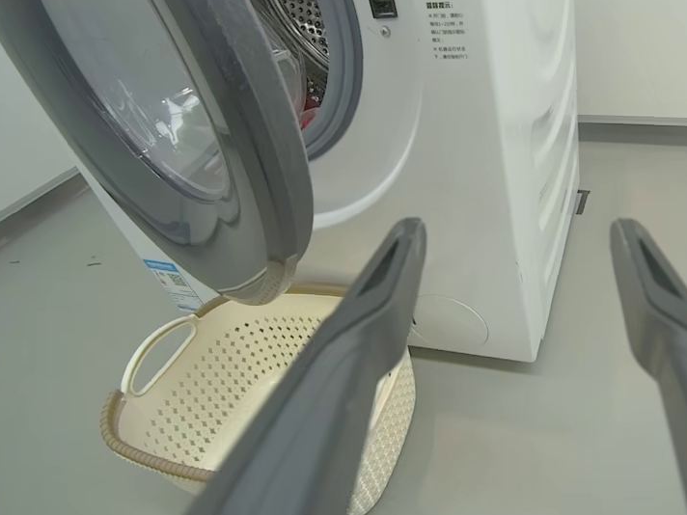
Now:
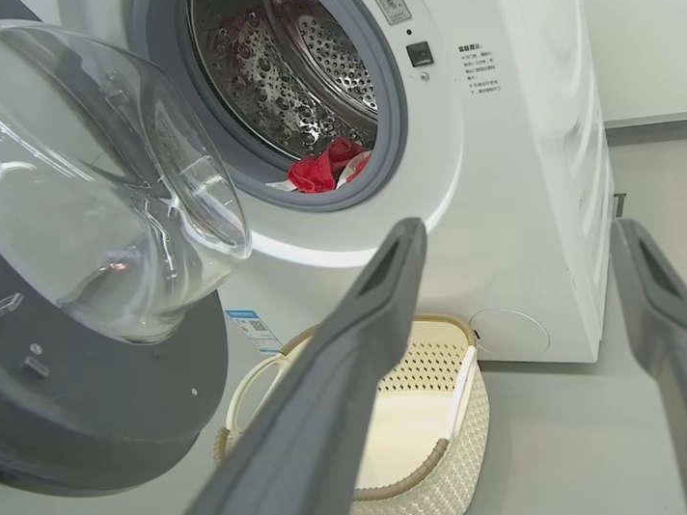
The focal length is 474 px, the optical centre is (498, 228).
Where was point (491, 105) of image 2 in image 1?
[455, 75]
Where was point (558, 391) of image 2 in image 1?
[491, 386]
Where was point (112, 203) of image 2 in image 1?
moved
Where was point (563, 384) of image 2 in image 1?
[497, 380]
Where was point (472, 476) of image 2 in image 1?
[386, 469]
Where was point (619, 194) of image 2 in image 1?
[583, 190]
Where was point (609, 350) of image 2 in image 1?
[550, 350]
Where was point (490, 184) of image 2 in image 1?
[445, 162]
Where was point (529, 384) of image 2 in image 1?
[463, 376]
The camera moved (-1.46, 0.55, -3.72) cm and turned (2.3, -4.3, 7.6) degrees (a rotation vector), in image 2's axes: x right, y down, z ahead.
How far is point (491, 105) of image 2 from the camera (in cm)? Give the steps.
In image 1: (455, 75)
Lens distortion: small
Corrected for the turn = (455, 75) rotated by (-2.3, 4.3, -7.6) degrees = (473, 101)
Parallax in x = 473 - 491 = -18 px
Pixels from centre = 473 - 498 = -25 px
Depth = (focal length · move right - pixels from centre · move ahead) / parallax = (474 · (-1.46) - (-25) · (-3.72)) / (-18) = (-692.04 - 93) / (-18) = -785.04 / (-18) = 43.6 cm
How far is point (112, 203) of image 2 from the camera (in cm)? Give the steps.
In image 1: it moved, so can't triangulate
Depth ≈ 32.4 cm
